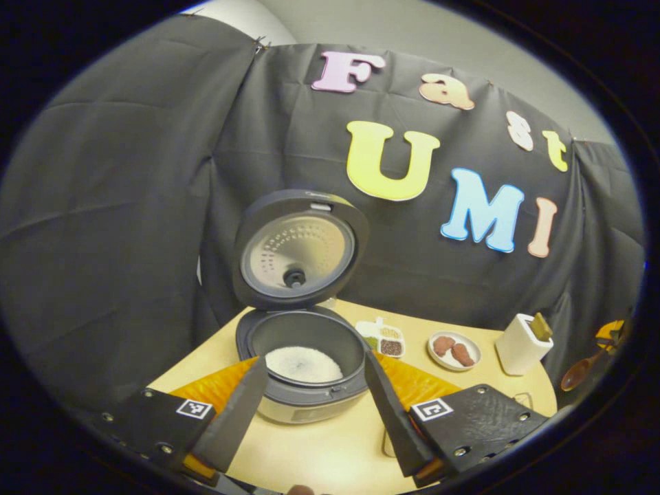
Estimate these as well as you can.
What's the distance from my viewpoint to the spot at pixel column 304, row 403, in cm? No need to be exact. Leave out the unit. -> 23
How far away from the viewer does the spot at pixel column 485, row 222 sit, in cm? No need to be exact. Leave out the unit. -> 73
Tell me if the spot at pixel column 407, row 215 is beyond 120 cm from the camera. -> No
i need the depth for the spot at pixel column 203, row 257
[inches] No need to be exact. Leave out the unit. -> 37
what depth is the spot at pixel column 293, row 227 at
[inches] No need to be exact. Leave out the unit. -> 14
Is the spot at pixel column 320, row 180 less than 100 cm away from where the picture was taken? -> Yes
